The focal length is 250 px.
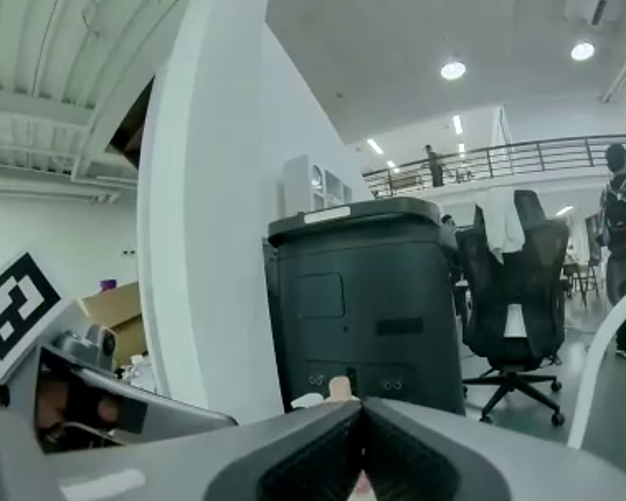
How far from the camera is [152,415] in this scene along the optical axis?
0.116m

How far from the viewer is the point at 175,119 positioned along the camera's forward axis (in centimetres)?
61.7

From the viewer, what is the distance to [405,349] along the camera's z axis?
0.568 m

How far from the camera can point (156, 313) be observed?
63.8cm

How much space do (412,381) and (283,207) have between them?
72.65 inches

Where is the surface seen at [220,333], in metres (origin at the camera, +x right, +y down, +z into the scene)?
(-0.224, 0.191, 0.575)

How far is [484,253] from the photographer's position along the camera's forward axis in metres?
0.956

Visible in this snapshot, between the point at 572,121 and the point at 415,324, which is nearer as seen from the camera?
the point at 415,324

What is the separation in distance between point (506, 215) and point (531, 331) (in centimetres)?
54.7

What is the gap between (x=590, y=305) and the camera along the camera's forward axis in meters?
2.365

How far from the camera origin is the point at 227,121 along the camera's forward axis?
0.671m

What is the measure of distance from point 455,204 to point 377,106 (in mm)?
3065

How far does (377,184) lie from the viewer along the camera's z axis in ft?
19.511

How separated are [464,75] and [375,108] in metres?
2.225

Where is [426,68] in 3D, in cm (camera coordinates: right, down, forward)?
(223.0, -395.7, 439.4)

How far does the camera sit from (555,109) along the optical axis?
12.346 feet

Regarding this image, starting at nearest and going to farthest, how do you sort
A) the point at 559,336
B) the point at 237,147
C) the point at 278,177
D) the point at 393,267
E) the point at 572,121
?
the point at 393,267
the point at 237,147
the point at 559,336
the point at 278,177
the point at 572,121

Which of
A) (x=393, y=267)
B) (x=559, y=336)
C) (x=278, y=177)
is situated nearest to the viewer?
(x=393, y=267)

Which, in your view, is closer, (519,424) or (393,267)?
(393,267)

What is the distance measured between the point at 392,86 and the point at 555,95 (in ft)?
13.165

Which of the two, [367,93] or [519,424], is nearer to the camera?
[519,424]

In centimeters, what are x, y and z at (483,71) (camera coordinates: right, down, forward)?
(343.5, -400.7, 405.0)

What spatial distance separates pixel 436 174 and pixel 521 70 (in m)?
3.101
